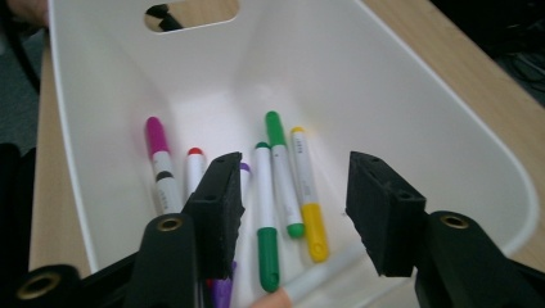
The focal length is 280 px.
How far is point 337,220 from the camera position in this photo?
0.26 meters

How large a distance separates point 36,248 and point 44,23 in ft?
0.79

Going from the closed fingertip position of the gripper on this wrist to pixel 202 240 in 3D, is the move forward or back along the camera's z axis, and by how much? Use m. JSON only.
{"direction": "back", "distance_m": 0.039}

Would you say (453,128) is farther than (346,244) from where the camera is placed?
No

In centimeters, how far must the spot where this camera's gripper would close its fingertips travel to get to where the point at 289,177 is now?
15.0

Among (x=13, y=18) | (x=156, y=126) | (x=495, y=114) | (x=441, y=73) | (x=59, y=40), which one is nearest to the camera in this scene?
(x=59, y=40)

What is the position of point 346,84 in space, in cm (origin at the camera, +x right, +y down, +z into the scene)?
(6.1, -5.8, 22.9)

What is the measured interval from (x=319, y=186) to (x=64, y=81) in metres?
0.21

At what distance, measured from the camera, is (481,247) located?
59mm

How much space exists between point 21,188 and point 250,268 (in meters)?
0.28

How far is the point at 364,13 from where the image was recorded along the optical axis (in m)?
0.19

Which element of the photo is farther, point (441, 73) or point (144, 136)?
point (441, 73)

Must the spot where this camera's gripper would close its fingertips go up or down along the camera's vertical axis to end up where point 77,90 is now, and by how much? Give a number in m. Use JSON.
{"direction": "up", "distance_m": 0.039}

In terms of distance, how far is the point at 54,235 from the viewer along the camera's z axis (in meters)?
0.23

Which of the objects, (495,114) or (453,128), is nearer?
(453,128)

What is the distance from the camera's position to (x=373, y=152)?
227mm

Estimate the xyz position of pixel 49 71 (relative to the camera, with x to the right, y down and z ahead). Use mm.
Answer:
(-255, -95, 317)

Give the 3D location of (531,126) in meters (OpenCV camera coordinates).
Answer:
(0.332, -0.035, 0.355)

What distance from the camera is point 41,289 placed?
0.05 metres

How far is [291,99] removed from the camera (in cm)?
31.1

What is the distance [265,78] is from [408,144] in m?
0.18

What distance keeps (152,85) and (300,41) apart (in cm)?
14.9

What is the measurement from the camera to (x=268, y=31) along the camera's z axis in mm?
275

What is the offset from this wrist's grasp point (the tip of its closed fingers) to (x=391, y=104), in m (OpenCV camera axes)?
(0.074, -0.041, 0.081)

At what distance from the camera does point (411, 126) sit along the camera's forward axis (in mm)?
183

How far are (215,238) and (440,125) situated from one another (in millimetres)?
151

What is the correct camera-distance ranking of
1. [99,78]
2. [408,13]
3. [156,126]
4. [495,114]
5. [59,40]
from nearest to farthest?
1. [59,40]
2. [99,78]
3. [156,126]
4. [495,114]
5. [408,13]
